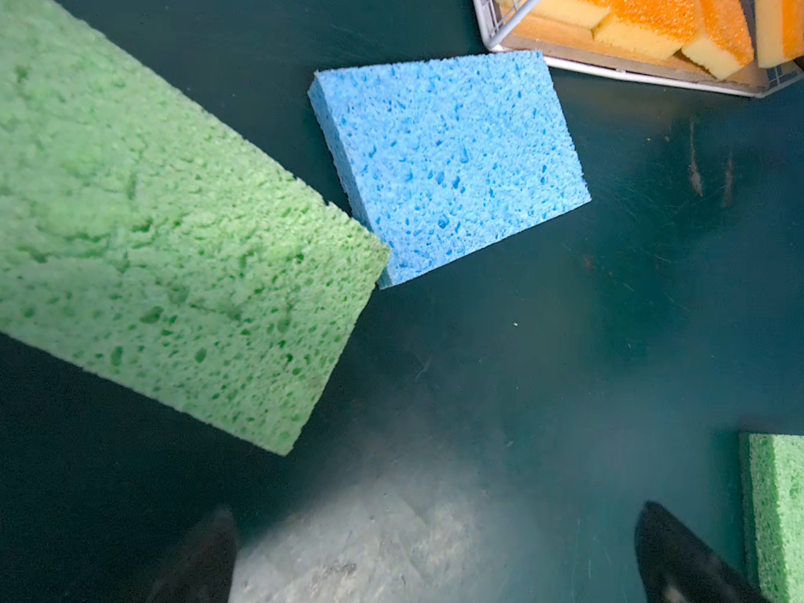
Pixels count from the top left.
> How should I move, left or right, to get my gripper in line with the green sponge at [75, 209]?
Pretty sure it's left.
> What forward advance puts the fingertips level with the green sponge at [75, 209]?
Close to 1.4 inches.
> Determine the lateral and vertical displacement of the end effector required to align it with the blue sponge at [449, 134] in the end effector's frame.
In the gripper's frame, pointing the fingers straight at the blue sponge at [449, 134] calls for a shift of 0.3 inches to the right and 2.6 inches up.
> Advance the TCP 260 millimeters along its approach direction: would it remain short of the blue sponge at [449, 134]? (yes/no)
no
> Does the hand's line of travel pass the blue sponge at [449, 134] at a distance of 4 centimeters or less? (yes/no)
no
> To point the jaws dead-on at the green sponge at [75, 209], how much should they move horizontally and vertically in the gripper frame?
You'd move 3.4 inches to the left and 2.4 inches up.
